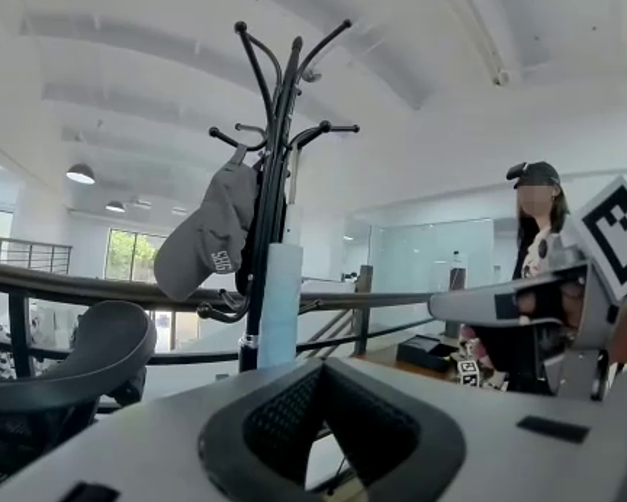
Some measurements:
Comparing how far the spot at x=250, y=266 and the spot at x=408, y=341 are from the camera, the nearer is the spot at x=250, y=266.
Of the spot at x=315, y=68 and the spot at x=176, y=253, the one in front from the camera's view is the spot at x=176, y=253.
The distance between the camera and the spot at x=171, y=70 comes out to 2290 mm.
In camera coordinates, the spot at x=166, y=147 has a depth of 3717 mm.
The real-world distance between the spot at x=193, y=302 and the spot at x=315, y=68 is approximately 2258 mm.
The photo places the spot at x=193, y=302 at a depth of 636 mm.
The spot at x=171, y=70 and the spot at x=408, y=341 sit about 4154 mm from each other.
